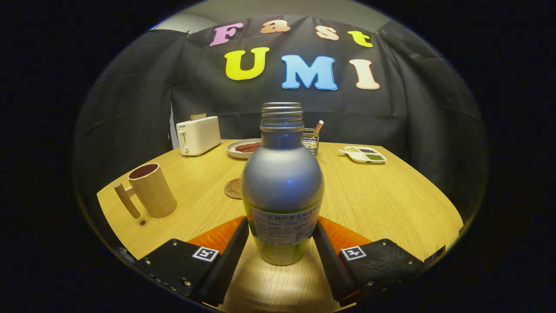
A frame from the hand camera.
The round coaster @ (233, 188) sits 307 mm from the camera.
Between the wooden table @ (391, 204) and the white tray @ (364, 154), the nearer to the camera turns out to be the wooden table.
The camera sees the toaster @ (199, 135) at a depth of 537 mm.
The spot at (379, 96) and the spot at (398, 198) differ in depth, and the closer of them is the spot at (398, 198).
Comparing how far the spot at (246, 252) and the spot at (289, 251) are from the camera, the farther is the spot at (246, 252).
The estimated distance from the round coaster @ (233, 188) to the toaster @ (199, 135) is 393 mm.
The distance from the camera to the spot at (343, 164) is 426 mm.
